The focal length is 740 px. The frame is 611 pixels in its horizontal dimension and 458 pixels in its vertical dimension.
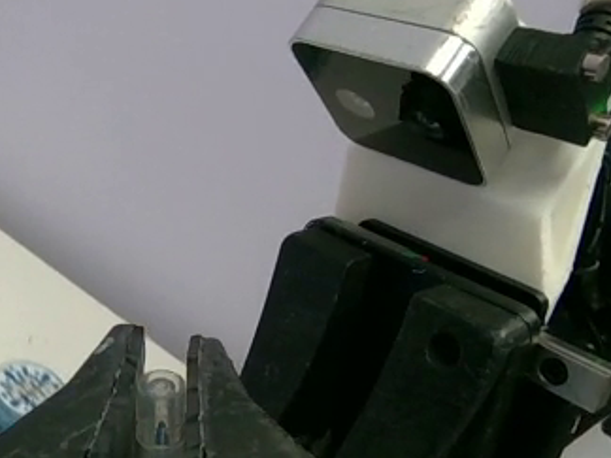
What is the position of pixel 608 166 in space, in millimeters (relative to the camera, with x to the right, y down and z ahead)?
(80, -16, 213)

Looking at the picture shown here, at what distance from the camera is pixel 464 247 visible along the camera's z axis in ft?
0.56

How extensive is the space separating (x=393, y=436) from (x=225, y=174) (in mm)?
643

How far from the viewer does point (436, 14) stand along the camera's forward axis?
0.15 metres

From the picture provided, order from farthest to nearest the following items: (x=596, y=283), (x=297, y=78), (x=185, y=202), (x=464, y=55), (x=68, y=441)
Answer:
1. (x=185, y=202)
2. (x=297, y=78)
3. (x=596, y=283)
4. (x=464, y=55)
5. (x=68, y=441)

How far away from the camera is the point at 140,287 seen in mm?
847

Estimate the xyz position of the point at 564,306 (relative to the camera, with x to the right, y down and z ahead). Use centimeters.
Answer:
(7.4, 2.3, 22.7)

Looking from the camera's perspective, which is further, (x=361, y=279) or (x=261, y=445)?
(x=361, y=279)

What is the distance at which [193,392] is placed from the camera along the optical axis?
0.354 ft

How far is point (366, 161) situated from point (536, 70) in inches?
2.00

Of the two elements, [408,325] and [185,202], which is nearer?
[408,325]

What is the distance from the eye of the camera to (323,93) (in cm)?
16.9

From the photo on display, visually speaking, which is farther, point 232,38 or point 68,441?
point 232,38

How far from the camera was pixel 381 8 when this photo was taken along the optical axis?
5.96 inches

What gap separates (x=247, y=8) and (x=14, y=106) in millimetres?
301

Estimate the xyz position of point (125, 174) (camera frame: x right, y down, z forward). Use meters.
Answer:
(-0.201, -0.061, 0.812)

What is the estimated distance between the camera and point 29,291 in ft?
2.51

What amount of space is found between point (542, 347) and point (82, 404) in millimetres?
100

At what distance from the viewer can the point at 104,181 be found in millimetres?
820

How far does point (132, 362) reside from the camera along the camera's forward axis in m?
0.13

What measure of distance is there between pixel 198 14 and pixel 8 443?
27.82 inches

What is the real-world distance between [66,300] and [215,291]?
166 mm

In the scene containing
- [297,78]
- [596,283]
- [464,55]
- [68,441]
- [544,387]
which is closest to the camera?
[68,441]
